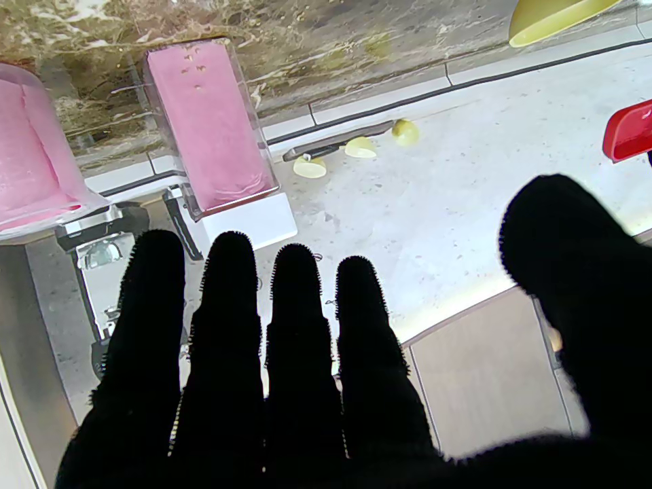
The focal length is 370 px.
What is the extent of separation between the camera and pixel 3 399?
0.42m

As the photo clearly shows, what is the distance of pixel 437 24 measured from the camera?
0.35 metres

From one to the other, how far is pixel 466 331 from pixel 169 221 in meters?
0.45

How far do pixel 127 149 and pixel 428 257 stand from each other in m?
0.41

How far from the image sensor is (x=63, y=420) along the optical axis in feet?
1.42

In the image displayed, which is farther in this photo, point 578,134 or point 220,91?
point 578,134

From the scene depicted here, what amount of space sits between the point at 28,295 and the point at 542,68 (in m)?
0.83

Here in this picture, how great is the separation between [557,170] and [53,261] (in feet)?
2.43

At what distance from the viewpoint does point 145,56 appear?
218mm

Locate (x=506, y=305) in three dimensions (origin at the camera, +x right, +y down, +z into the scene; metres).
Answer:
(0.273, 0.093, 0.577)

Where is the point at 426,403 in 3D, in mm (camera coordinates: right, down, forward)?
(142, 224, 533)

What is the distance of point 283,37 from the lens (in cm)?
26.4

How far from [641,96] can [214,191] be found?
0.77 metres

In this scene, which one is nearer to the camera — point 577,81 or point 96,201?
point 96,201

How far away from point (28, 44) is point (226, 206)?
0.412 feet

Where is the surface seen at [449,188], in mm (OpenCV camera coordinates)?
(183, -84, 563)

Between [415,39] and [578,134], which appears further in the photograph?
[578,134]

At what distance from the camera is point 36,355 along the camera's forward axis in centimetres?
43.8

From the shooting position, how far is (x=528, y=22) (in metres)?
0.33

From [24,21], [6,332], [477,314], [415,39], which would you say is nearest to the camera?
[24,21]

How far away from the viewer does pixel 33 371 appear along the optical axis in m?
0.43

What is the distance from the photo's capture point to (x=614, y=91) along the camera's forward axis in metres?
0.64

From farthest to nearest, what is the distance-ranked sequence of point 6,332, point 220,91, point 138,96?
point 6,332
point 138,96
point 220,91
